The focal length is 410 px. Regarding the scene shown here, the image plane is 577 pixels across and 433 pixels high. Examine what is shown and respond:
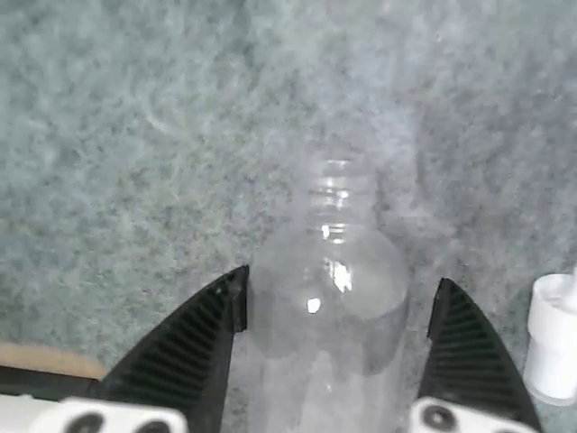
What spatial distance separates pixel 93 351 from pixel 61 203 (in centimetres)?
5.7

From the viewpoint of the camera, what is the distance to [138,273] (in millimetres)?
140

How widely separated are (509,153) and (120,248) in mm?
131

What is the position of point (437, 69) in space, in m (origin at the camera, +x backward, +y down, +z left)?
(-0.123, -0.044, -0.042)

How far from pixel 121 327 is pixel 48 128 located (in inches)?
2.83

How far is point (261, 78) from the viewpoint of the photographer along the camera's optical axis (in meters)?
0.120

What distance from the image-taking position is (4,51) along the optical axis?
0.384 ft

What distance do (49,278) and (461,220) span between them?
142mm

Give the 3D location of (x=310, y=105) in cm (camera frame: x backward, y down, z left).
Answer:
(-12.4, -3.4, -0.4)

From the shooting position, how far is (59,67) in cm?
11.8

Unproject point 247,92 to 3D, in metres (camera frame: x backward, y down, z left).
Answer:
(-0.122, -0.037, 0.015)

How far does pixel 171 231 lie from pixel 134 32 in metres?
0.060

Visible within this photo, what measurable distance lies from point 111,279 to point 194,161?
0.052 m

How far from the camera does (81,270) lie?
0.457 feet

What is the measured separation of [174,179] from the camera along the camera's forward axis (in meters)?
0.130

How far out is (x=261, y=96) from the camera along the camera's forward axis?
4.81 inches

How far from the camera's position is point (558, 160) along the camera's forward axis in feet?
0.425

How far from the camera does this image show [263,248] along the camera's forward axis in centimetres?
14.0
